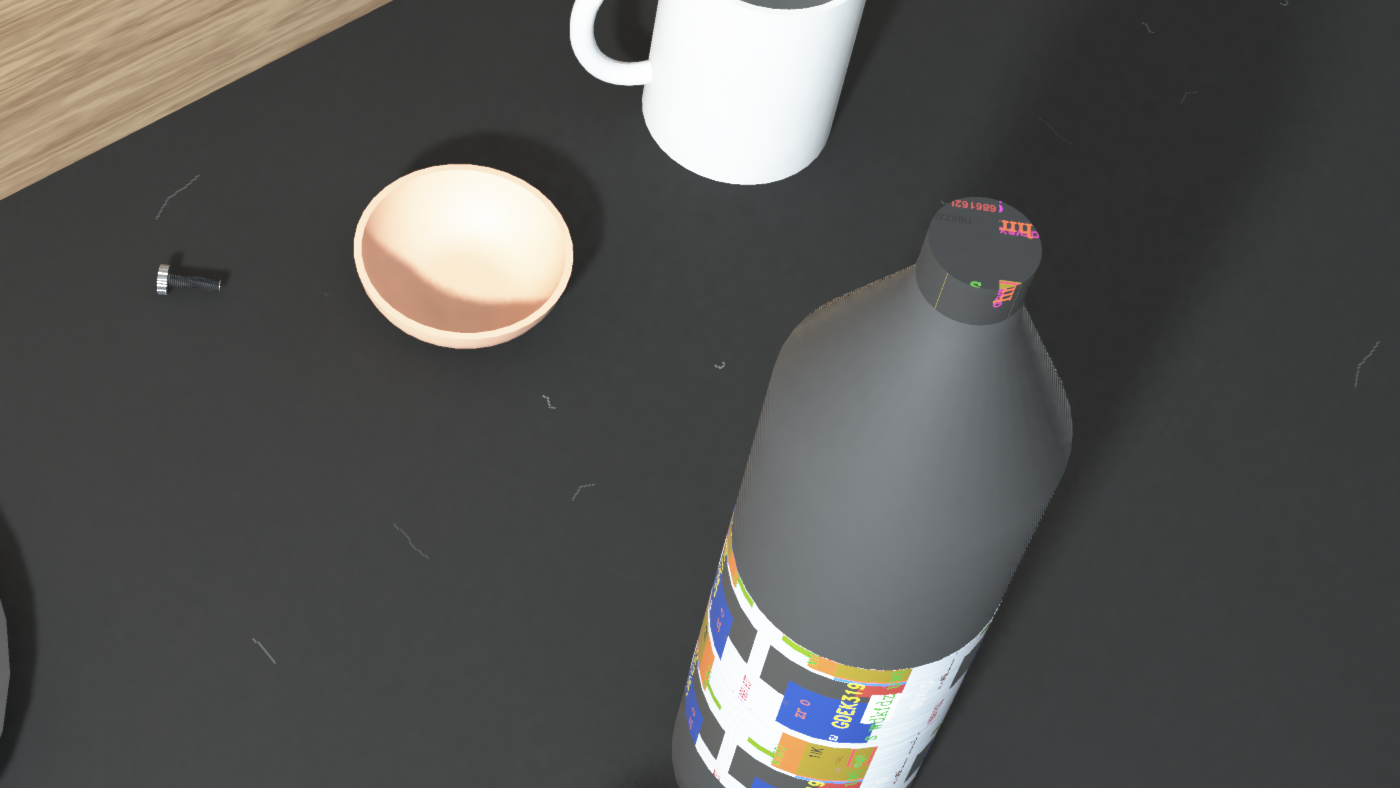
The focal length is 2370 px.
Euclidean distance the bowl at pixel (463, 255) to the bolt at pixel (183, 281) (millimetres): 113
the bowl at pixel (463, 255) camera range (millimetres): 971
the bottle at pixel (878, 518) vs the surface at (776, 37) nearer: bottle at pixel (878, 518)
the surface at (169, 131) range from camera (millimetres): 992
